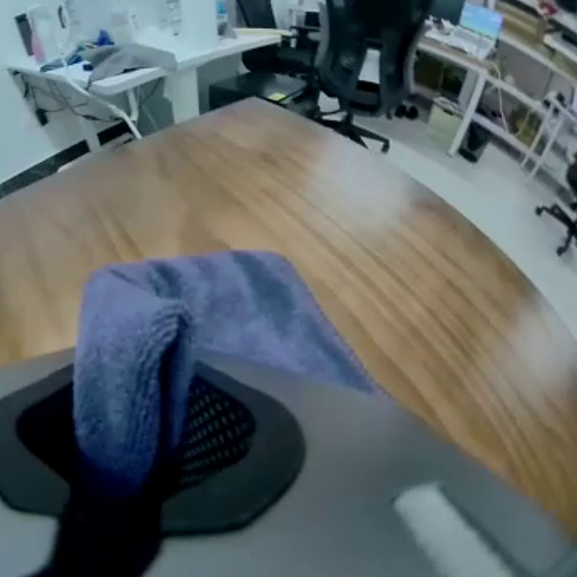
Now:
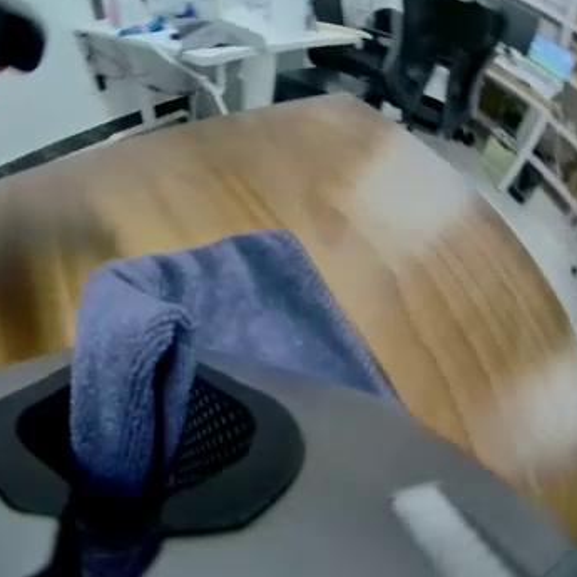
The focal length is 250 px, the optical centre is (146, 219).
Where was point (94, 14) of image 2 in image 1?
[26, 50]
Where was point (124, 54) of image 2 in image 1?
[57, 87]
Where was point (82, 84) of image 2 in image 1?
[23, 120]
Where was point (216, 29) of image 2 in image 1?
[124, 54]
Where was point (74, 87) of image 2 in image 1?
[14, 125]
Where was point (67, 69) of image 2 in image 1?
[6, 107]
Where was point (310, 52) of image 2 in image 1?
[243, 58]
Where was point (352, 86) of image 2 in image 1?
[288, 85]
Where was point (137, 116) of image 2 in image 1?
[83, 145]
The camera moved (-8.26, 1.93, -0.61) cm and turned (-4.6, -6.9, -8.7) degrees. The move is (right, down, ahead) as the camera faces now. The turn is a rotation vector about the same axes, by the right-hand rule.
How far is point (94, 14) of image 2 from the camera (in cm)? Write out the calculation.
Match in image 1: (26, 50)
Lens distortion: too large to triangulate
Depth by eye ≈ 110.7 cm
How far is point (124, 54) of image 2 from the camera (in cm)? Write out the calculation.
Match in image 1: (57, 87)
Lens distortion: too large to triangulate
Depth by eye ≈ 126.4 cm
